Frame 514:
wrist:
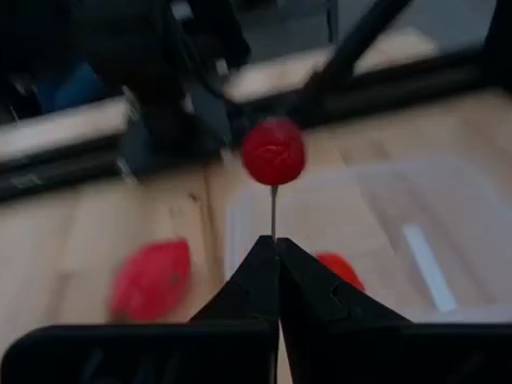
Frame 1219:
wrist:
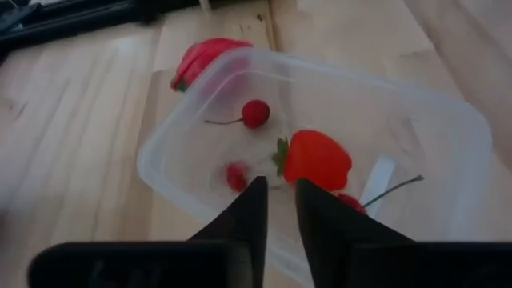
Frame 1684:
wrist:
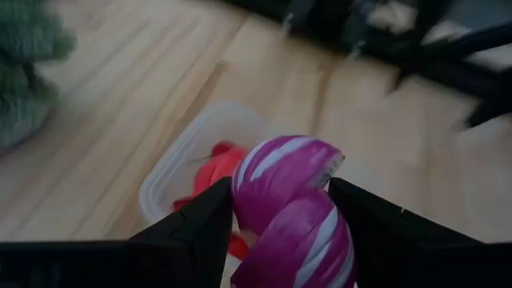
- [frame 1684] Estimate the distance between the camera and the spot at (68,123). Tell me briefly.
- Approximately 262 mm.
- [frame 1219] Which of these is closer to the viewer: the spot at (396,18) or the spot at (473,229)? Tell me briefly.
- The spot at (473,229).
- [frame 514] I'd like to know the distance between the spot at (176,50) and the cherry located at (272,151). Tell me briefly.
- Looks like 241 mm.
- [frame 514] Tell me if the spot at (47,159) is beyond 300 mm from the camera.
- Yes
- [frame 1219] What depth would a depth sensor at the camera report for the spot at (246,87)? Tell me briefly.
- Approximately 249 mm.
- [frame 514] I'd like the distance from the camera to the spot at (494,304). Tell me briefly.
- Close to 227 mm.
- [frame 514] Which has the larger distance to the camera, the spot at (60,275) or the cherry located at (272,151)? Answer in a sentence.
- The spot at (60,275) is the more distant one.
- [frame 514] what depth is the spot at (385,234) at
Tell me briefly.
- Maybe 277 mm.
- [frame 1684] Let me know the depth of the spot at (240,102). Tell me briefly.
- 316 mm.
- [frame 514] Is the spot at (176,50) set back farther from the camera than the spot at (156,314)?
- Yes
